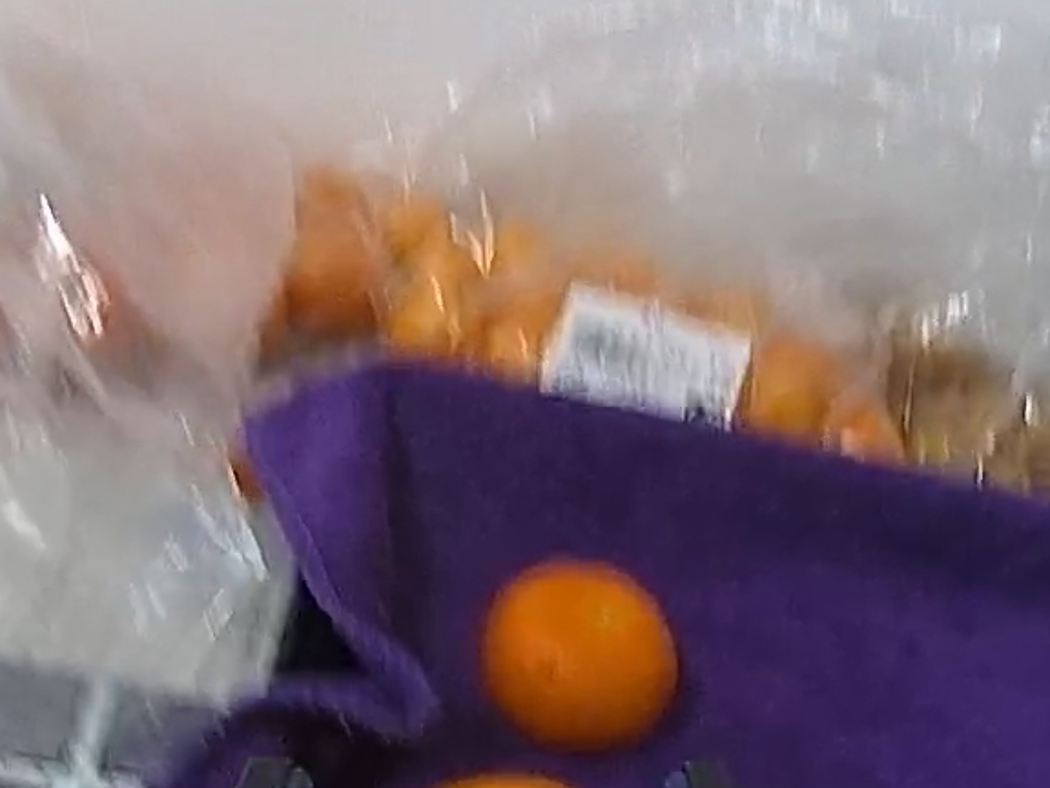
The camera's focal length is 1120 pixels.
Between the orange seen at (580, 659) and the purple towel, the lens is nearest to the orange.
The orange seen at (580, 659) has a width of 4.0 centimeters.
